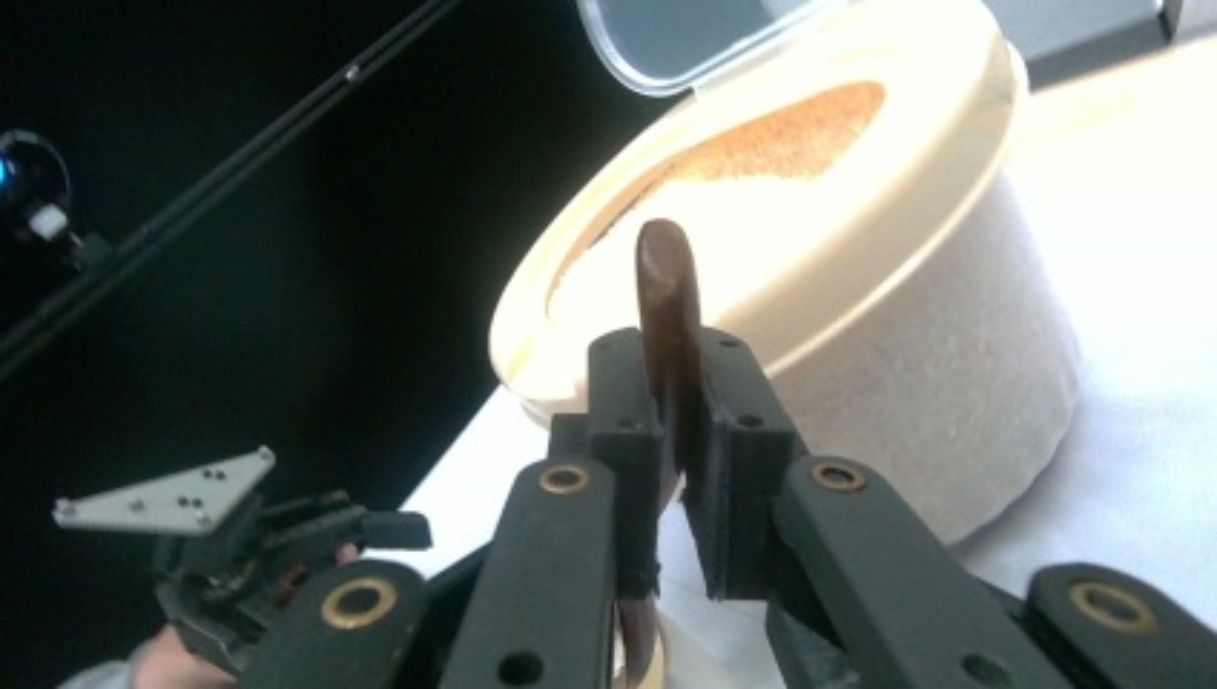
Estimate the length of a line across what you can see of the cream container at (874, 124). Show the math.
Real span ≈ 18.9 cm
Edges: (608, 166), (1051, 297)
Apparent span = sqrt((1051 - 608)^2 + (297 - 166)^2) = 462 px
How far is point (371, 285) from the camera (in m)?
1.205
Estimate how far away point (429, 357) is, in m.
1.279
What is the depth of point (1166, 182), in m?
0.271
